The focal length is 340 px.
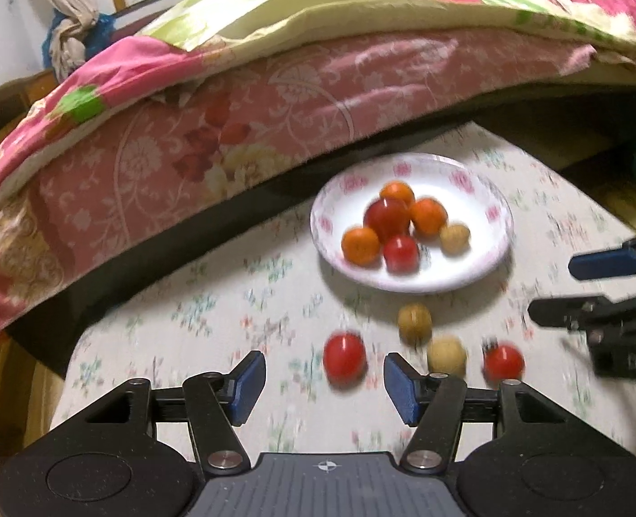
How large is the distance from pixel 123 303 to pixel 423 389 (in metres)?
0.338

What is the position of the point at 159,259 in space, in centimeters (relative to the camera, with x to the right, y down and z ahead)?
(-16.9, -0.1, 33.0)

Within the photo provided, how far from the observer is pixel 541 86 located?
0.391 metres

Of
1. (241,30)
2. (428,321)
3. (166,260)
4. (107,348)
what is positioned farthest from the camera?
(166,260)

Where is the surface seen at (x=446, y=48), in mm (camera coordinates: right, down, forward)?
(147, -248, 314)

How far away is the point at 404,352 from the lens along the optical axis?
0.771 ft

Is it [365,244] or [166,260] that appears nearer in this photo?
[365,244]

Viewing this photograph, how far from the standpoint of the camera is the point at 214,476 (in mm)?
54

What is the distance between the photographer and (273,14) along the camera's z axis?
10.42 inches

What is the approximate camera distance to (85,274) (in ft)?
0.976

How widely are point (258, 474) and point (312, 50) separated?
1.145 ft

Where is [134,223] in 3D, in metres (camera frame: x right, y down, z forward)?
(-0.183, -0.037, 0.297)

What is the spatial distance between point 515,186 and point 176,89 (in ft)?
1.207

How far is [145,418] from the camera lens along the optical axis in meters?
0.069

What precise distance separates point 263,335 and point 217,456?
213 mm

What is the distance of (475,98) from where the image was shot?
0.363 m

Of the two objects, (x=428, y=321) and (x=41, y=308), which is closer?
(x=428, y=321)

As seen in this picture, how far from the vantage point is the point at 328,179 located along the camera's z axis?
352 mm

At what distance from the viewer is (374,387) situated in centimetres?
22.1

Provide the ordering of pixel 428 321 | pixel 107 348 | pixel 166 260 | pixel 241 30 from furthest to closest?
pixel 166 260 → pixel 107 348 → pixel 241 30 → pixel 428 321

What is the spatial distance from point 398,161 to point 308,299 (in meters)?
0.181

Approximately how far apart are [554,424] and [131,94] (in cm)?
33.3

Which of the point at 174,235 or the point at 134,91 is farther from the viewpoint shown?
the point at 174,235
